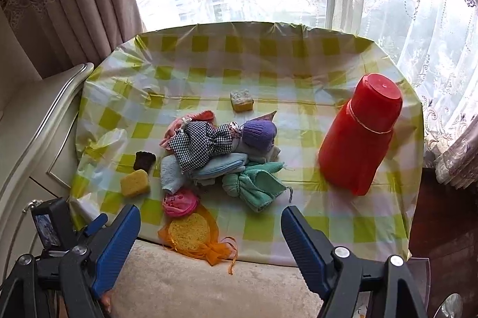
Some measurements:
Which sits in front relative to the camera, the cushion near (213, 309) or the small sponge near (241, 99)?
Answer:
the cushion
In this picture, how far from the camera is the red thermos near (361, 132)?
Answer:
28.0 cm
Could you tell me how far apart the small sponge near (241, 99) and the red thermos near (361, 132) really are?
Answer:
33.0 cm
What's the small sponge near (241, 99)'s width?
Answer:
6.0 cm
